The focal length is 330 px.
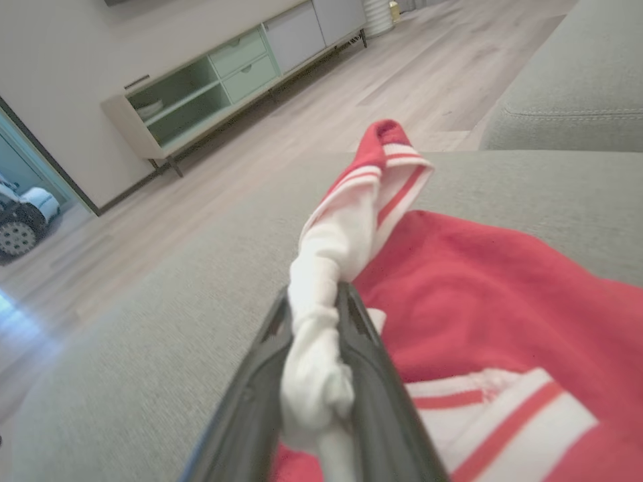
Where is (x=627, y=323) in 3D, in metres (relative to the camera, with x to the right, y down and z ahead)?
(0.127, 0.034, 0.133)

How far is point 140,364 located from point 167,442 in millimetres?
87

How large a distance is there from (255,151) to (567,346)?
1820mm

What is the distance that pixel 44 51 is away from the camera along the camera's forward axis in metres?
1.658

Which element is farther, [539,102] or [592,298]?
[539,102]

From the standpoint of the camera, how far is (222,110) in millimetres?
2084

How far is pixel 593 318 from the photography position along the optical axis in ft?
0.460

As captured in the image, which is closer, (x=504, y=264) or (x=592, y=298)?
(x=592, y=298)

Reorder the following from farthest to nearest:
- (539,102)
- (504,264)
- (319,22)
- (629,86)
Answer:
(319,22)
(539,102)
(629,86)
(504,264)

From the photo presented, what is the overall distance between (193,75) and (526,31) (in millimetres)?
1827

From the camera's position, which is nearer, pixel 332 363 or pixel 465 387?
pixel 332 363

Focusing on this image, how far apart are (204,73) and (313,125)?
826 millimetres

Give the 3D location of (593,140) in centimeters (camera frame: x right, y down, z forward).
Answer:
(29.7, -11.0, 36.8)

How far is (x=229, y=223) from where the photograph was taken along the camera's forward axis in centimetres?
39.4

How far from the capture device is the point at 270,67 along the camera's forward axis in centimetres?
226.7

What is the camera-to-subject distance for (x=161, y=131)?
76.49 inches

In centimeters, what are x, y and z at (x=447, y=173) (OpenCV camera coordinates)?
(11.2, -6.0, 30.3)

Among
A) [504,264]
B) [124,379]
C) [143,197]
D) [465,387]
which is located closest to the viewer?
[465,387]

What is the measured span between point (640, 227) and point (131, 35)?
8.058 feet

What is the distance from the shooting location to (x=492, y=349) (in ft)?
0.480

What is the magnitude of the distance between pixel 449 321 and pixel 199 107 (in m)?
2.240

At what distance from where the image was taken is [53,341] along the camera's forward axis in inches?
43.53

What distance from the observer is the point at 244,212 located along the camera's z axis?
1.320ft
